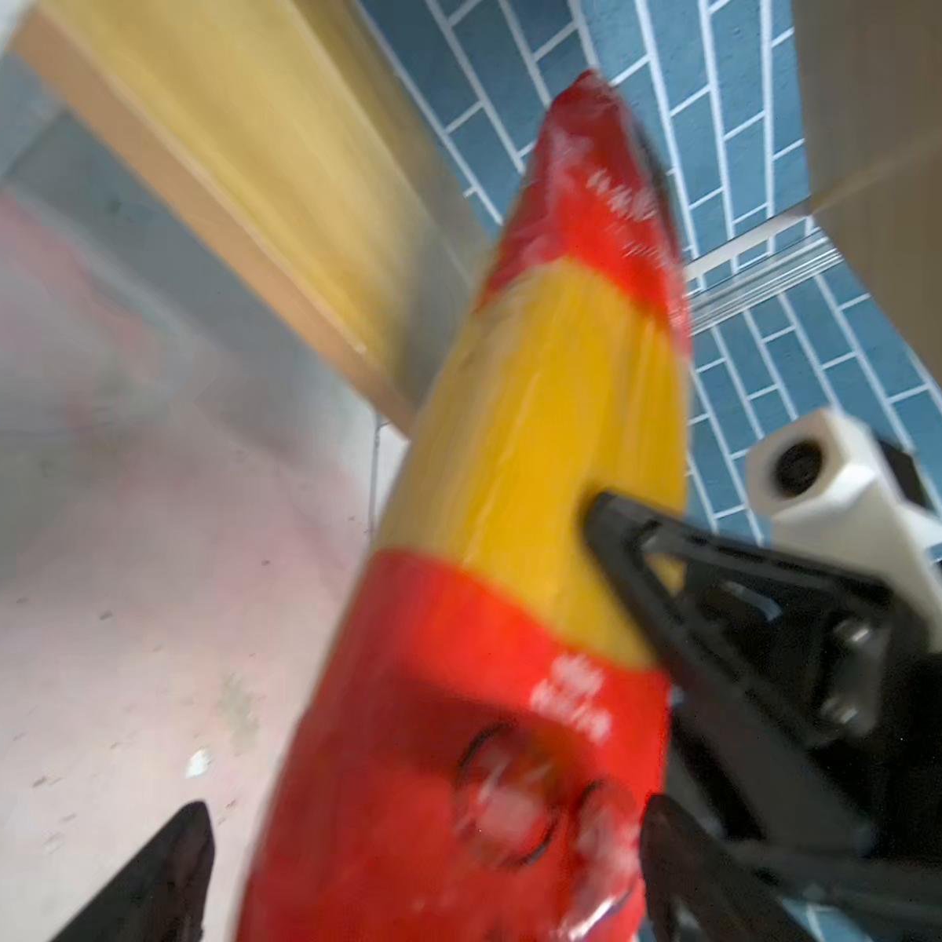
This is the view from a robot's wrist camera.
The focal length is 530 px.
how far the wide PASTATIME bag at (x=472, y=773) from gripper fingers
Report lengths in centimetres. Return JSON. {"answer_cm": 1.4}
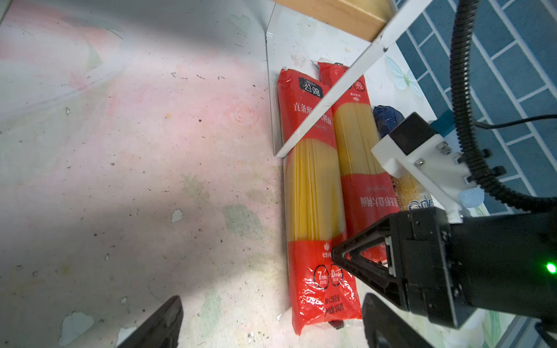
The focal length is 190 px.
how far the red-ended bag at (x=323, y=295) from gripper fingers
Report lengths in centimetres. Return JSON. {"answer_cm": 11.1}
